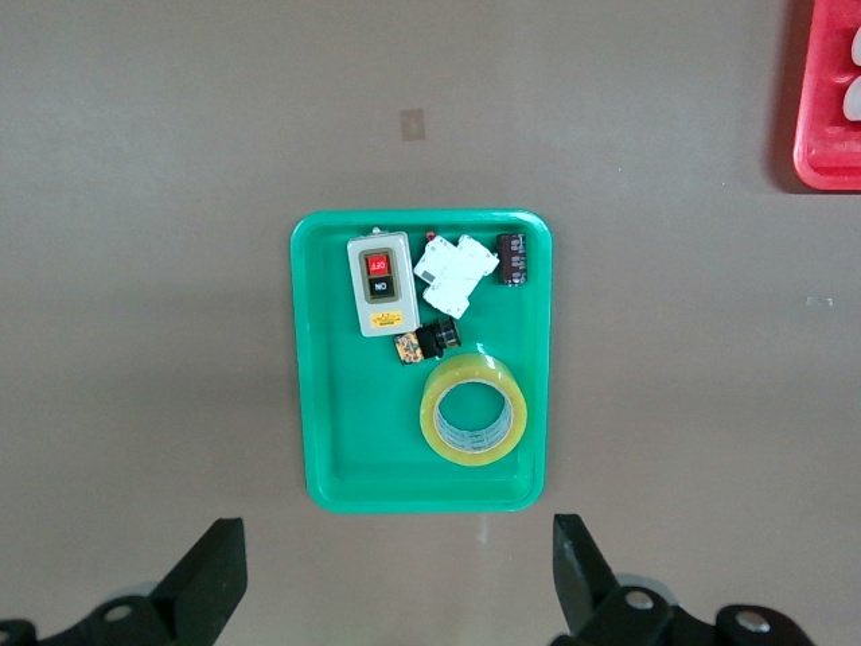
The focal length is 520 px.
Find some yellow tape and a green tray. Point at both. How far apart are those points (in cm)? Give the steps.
Yellow tape: pixel (482, 447), depth ≈ 55.4 cm
Green tray: pixel (371, 463), depth ≈ 60.3 cm
Difference across the image ≈ 12.7 cm
Depth difference = 60.3 - 55.4 = 4.9 cm
Straight-line distance = √(difference across the image² + depth difference²) = √(12.7² + 4.9²) = 13.6 cm
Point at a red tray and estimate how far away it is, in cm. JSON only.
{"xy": [826, 155], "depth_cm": 52.7}
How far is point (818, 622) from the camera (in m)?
0.650
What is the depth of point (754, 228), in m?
0.545
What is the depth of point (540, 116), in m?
0.521
